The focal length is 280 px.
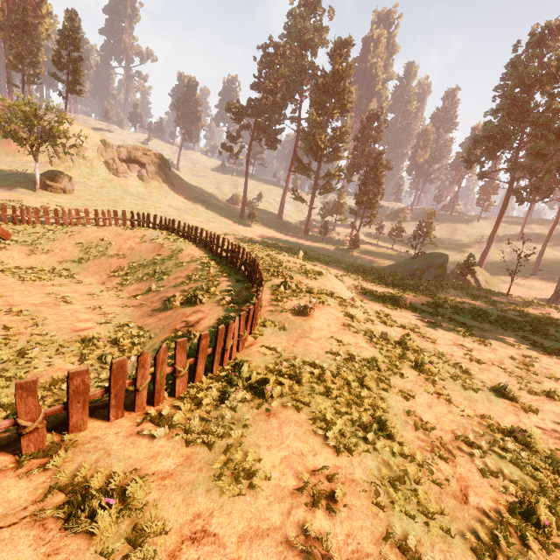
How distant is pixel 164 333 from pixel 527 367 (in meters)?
14.9

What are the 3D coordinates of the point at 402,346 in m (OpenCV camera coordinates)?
(4.97, 2.69, 11.40)

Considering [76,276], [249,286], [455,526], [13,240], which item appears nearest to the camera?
[455,526]

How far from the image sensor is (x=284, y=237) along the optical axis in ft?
155

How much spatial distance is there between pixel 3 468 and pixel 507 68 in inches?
2010

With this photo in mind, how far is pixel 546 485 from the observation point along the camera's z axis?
5.71m

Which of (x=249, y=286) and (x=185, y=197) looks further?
(x=185, y=197)

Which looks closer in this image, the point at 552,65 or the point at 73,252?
the point at 73,252

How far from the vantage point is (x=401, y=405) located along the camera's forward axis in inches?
294

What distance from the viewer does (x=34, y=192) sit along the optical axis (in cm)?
3269

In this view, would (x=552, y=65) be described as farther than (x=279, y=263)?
Yes

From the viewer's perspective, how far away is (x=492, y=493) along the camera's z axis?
5.24 meters

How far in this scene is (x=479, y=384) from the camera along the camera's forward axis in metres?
9.51

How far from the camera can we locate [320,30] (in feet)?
174

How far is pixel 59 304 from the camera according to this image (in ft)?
41.4

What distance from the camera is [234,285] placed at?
548 inches

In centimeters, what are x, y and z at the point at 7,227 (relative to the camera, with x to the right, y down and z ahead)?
(-1851, -354, 1902)

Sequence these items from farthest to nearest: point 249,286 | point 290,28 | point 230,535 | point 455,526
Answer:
point 290,28 → point 249,286 → point 455,526 → point 230,535

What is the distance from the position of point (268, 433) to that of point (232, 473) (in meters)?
1.10

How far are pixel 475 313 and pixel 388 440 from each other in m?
16.8

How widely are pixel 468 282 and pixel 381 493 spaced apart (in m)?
37.1

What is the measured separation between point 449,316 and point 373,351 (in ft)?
33.9

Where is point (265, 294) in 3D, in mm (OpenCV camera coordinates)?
(-671, 671, 13016)
